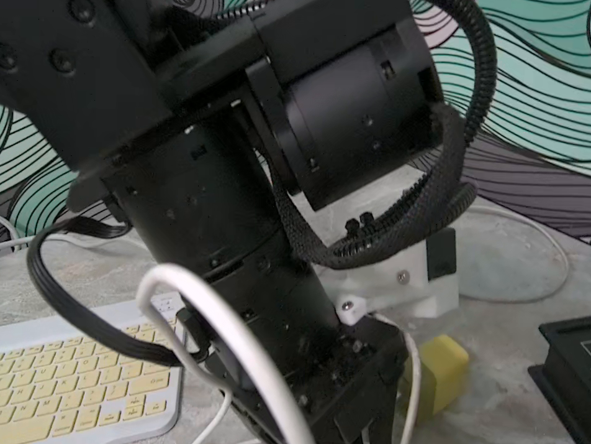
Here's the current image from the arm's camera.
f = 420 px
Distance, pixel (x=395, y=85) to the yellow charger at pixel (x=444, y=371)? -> 17.8 centimeters.
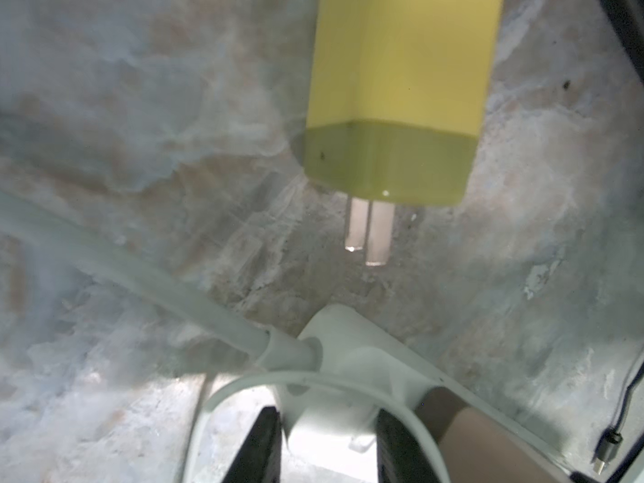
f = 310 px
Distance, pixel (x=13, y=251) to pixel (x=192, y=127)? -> 5.1 centimeters.
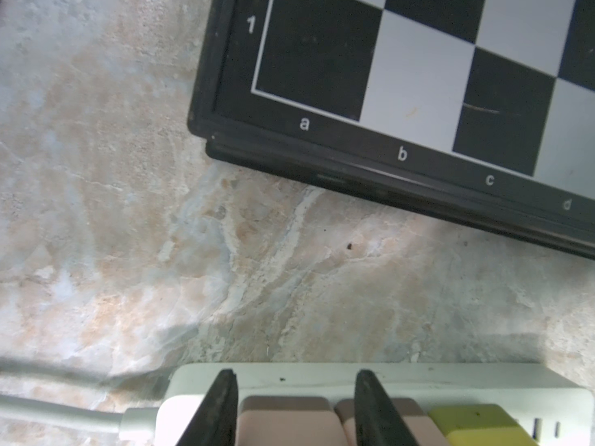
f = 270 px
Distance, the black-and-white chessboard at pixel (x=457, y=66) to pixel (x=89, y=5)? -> 15.3 centimeters.
